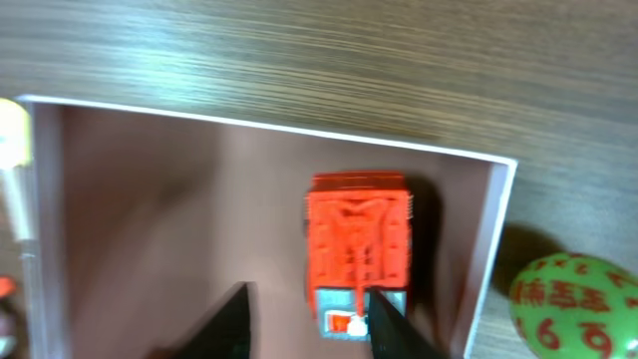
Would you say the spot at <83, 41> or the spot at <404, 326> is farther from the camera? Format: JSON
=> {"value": "spot at <83, 41>"}
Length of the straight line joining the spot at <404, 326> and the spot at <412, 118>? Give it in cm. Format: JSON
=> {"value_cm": 15.2}
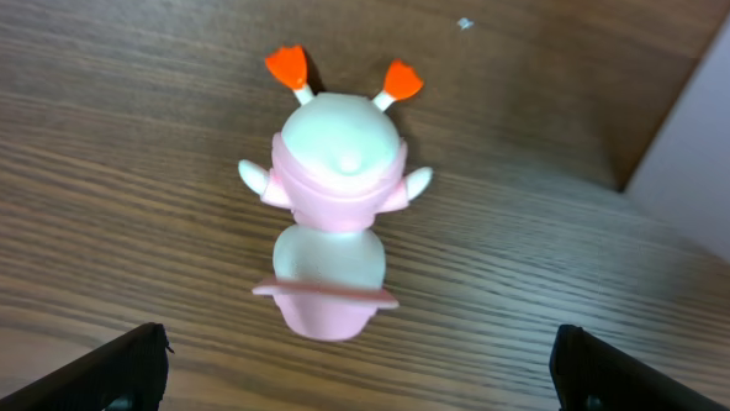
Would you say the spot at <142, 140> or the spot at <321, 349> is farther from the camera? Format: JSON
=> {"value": "spot at <321, 349>"}
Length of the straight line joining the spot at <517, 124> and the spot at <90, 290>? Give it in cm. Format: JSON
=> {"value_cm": 23.6}
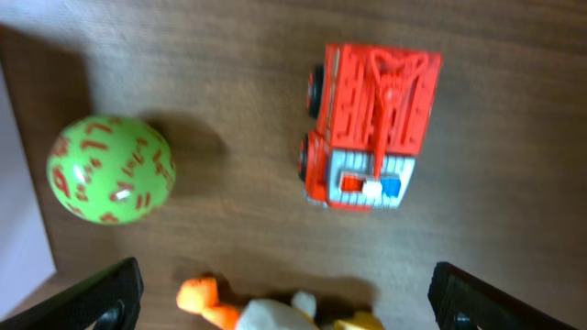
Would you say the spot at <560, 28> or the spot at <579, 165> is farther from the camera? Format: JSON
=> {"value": "spot at <579, 165>"}
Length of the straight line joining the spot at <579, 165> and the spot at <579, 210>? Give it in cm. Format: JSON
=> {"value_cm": 3.9}
